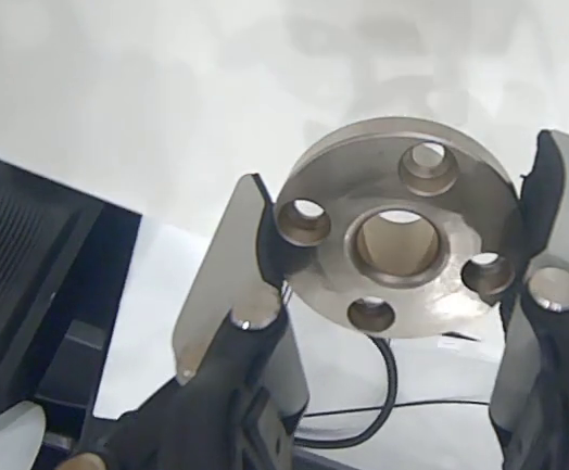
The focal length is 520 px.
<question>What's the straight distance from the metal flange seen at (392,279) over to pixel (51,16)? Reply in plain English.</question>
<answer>The actual distance between the metal flange seen at (392,279) and pixel (51,16) is close to 13.8 centimeters.</answer>
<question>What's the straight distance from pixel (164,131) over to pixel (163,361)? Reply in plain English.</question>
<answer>The actual distance between pixel (164,131) and pixel (163,361) is close to 47.2 centimeters.</answer>
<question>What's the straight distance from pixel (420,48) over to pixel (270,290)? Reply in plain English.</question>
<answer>The actual distance between pixel (420,48) and pixel (270,290) is close to 9.2 centimeters.</answer>
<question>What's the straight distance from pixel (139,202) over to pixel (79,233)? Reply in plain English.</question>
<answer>The actual distance between pixel (139,202) and pixel (79,233) is close to 46.5 centimeters.</answer>
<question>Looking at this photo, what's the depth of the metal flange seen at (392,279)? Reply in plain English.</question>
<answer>The distance between the lens and the metal flange seen at (392,279) is 11.5 centimeters.</answer>
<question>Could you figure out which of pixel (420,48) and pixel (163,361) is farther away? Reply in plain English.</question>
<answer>Seen from the camera, of pixel (420,48) and pixel (163,361) the further one is pixel (163,361).</answer>
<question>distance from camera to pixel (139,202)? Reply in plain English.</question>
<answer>The distance from the camera to pixel (139,202) is 21.2 centimeters.</answer>
